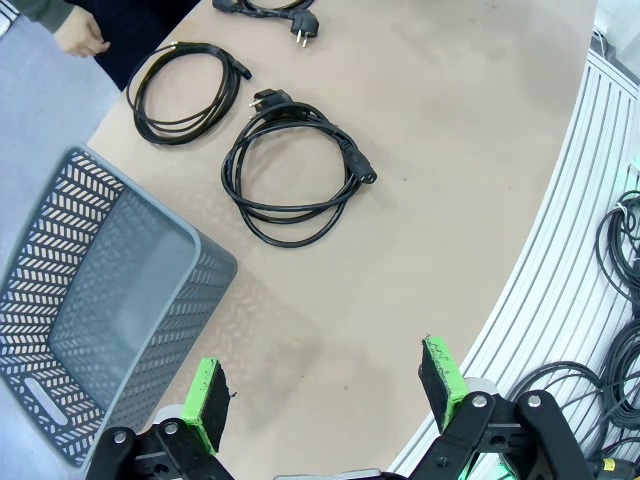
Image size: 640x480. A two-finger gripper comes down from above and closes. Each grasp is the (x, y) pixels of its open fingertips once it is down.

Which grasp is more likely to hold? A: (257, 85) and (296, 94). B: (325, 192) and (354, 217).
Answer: B

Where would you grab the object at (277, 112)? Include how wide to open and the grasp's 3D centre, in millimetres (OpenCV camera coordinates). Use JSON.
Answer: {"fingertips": [[297, 145], [331, 114]], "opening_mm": 58, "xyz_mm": [1, -141, 417]}

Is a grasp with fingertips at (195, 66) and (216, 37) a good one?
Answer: Yes

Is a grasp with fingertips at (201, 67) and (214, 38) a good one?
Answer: Yes

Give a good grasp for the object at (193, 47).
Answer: [[215, 71], [239, 56]]

